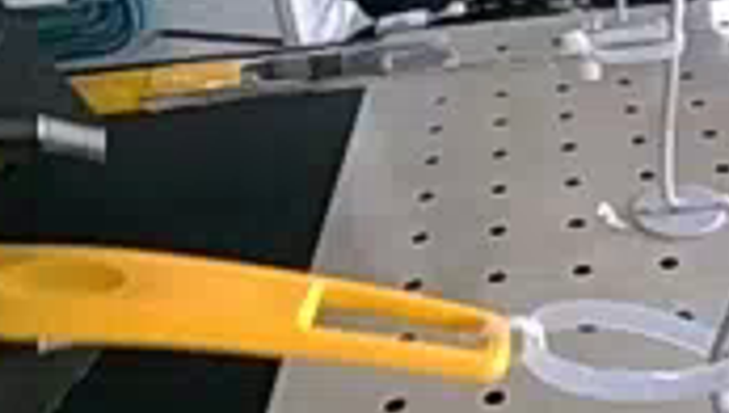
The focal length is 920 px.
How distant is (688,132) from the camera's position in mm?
368

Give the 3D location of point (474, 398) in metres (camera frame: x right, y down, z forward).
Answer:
(0.032, 0.056, 0.263)

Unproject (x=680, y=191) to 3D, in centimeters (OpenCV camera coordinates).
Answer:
(11.7, -0.6, 32.7)

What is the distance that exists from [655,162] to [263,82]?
0.159 meters

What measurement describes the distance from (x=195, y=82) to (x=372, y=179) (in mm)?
90

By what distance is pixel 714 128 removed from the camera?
367 mm

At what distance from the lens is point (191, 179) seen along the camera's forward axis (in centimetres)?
45.1

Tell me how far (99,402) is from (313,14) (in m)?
1.423

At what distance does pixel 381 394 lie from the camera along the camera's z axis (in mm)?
272

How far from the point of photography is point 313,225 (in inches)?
15.44

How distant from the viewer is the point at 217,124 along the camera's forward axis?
502 mm

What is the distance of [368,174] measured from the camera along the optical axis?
389mm

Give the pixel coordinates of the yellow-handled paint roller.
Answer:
(200,301)

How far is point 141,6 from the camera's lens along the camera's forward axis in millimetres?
230

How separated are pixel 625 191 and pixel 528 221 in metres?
0.040
